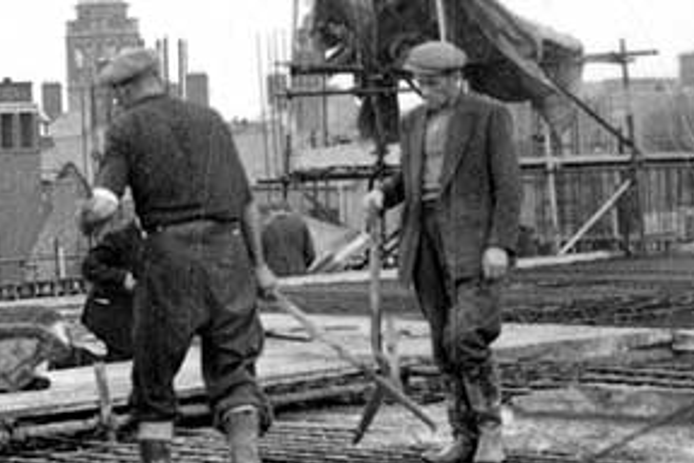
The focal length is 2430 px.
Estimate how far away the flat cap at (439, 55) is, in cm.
965.6
